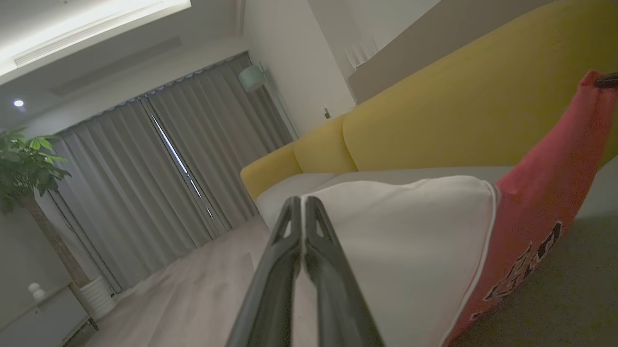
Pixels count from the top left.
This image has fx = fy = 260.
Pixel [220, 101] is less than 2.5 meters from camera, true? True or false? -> false
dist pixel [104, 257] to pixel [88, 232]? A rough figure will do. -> 0.4 meters
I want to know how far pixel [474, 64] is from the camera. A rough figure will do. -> 0.7 meters
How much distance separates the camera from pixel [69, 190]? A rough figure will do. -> 2.9 meters
